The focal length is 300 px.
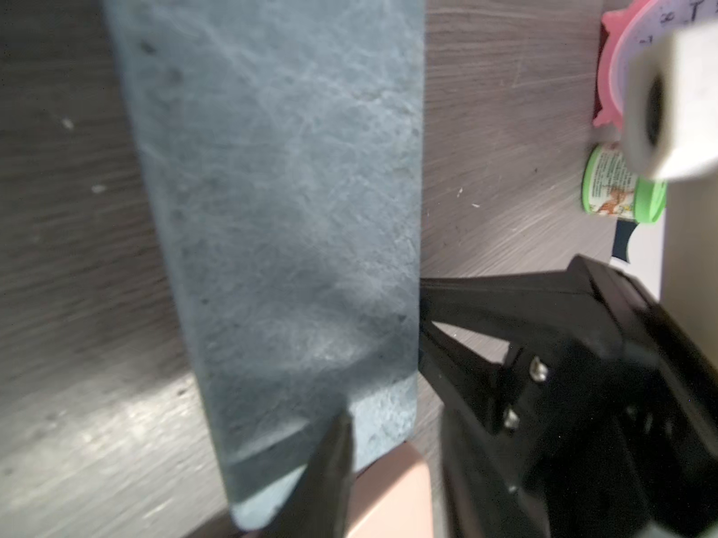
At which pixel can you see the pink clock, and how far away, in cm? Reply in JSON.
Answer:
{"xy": [643, 35], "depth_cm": 19.3}

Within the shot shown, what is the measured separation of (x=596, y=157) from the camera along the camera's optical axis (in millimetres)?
244

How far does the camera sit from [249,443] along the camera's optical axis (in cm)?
8.2

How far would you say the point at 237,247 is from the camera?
68mm

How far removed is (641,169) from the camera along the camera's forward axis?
0.07 metres

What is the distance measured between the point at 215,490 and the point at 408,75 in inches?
5.81

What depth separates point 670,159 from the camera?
62 millimetres

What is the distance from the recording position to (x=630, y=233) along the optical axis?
0.37m

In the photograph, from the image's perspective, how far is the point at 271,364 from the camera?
7.9cm

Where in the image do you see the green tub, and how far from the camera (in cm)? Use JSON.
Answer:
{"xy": [607, 184], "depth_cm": 23.8}

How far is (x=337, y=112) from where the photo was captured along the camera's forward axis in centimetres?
7.2

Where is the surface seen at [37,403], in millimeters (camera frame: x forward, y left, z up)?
(85, 80, -32)

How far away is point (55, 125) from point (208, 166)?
41mm

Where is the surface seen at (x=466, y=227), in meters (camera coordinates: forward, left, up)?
(0.169, -0.063, 0.022)

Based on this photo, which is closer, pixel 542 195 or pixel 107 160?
pixel 107 160

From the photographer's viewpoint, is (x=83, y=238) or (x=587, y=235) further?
(x=587, y=235)

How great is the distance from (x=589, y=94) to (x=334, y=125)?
10.26 inches

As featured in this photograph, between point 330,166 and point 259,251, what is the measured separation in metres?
0.03

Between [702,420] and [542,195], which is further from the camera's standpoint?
[542,195]
